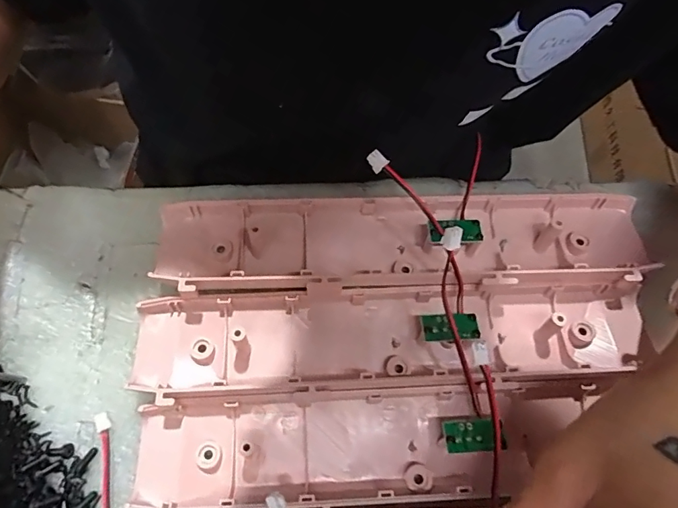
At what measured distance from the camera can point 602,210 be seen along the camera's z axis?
29.2cm

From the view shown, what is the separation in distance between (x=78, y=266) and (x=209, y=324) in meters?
0.086

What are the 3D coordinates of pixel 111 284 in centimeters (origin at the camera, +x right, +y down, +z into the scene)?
(-13.1, 1.7, 26.7)

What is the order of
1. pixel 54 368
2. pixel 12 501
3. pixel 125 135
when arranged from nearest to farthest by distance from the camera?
1. pixel 12 501
2. pixel 54 368
3. pixel 125 135

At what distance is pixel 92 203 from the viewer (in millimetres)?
283

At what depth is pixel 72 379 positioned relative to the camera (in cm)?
25.5

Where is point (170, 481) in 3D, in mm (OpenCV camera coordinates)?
(-84, 113, 235)

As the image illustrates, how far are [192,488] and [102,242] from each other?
0.477 feet

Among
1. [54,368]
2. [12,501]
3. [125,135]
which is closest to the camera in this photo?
[12,501]

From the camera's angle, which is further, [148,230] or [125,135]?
[125,135]

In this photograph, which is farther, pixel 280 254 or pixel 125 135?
pixel 125 135

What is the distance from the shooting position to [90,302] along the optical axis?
0.265 meters

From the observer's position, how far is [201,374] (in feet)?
0.840

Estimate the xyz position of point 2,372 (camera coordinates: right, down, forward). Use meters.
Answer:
(-0.182, 0.064, 0.250)

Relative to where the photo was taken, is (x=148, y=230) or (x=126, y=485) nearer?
(x=126, y=485)

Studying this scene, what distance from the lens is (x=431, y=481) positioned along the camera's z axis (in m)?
0.238

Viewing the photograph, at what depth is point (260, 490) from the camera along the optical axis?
23.6 centimetres

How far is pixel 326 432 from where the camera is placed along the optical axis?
0.253m

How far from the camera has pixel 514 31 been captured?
0.183m

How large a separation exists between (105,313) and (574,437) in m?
0.237

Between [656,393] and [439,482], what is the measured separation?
111 mm

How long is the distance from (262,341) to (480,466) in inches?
5.11

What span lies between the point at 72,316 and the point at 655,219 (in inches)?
13.70
